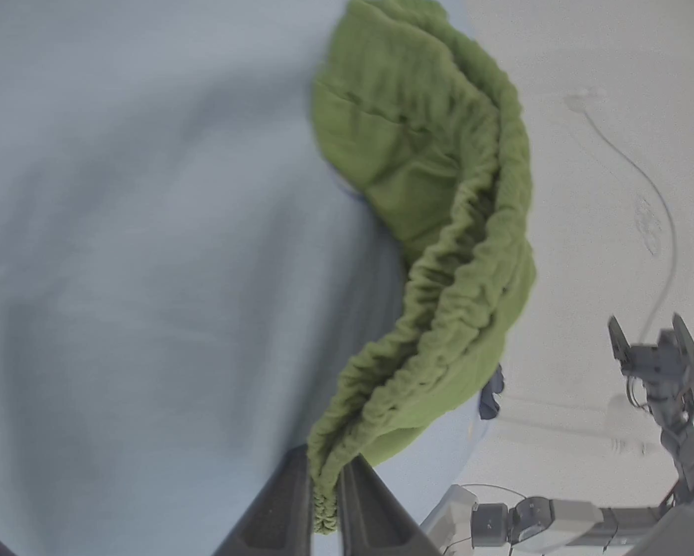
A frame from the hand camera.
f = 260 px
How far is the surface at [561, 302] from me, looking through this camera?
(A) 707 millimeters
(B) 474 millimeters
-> A
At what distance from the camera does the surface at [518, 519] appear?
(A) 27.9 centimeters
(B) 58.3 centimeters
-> A
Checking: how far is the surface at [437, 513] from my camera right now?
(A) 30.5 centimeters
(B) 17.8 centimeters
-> A
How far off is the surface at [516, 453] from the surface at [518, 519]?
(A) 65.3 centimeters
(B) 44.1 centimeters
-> B
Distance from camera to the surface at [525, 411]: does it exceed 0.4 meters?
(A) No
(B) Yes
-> B
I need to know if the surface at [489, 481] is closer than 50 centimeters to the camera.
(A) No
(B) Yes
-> A
